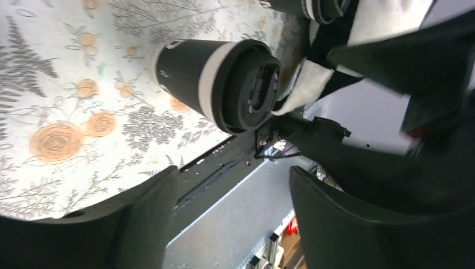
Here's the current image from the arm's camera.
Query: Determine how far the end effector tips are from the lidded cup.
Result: Around 0.076 m
